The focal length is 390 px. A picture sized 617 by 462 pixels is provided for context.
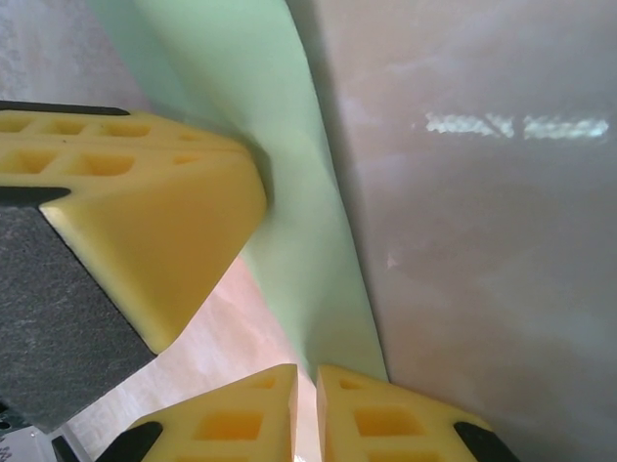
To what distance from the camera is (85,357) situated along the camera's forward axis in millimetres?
65

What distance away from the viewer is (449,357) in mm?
68

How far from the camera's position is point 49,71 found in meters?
0.16

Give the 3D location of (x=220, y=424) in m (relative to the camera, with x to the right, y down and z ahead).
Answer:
(-0.016, 0.036, 0.070)

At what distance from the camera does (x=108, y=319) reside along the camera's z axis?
0.207 feet

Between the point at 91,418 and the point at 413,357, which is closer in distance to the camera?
the point at 413,357

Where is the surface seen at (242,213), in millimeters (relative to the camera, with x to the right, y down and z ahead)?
(-14, -4, 81)

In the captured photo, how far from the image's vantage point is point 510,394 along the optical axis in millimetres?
62

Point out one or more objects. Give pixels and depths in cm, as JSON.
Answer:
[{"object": "paper", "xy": [289, 115], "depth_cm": 7.7}]

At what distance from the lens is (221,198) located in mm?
75

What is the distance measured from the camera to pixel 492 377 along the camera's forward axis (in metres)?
0.06

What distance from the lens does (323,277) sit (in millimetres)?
83

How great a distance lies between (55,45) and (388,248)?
0.524 ft

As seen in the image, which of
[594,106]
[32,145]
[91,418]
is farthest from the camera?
[91,418]

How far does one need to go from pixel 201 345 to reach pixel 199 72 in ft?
0.29

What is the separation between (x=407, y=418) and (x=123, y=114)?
89mm

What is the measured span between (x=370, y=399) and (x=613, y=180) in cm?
5.2

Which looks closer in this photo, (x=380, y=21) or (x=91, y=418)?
(x=380, y=21)
